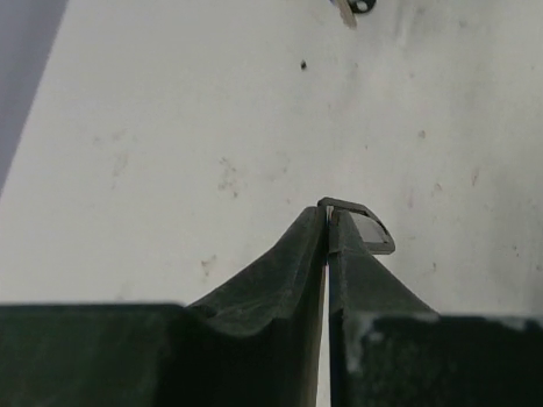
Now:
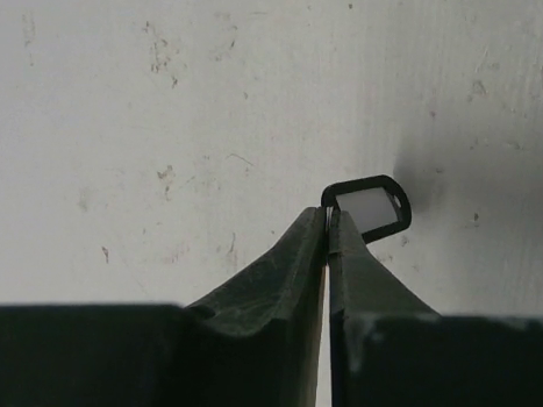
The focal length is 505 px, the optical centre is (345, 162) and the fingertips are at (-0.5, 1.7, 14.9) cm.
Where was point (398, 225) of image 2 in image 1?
[385, 247]
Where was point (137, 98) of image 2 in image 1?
[200, 208]
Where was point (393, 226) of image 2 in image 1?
[382, 245]
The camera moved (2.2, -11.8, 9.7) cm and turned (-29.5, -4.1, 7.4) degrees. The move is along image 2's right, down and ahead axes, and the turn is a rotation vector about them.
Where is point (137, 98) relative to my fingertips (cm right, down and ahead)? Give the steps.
Match in image 1: (200, 208)
Lens distortion: small
With the camera's turn undone = (200, 208) rotated by (29.5, 4.1, -7.4) degrees = (219, -45)
Shift in y = -45 − 98 = -143 px
Pixels from centre = -45 − 162 = -207 px
Depth = (focal length × move down − pixels from centre × move ahead) / shift = (505 × (-11.8) − (-207) × 9.7) / (-143) = (-5959 − (-2007.9)) / (-143) = -3951.1 / (-143) = 27.6 cm
Right of the camera = (x − centre x) × depth / focal length = (137 − 345) × 27.6 / 505 = -11.4 cm
Down from the camera = (y − centre y) × depth / focal length = (98 − 162) × 27.6 / 505 = -3.5 cm
Offset = (right, down, depth) − fingertips = (-11.4, -3.5, 27.6) − (-0.5, 1.7, 14.9) = (-10.9, -5.2, 12.7) cm
Between the fingers? no
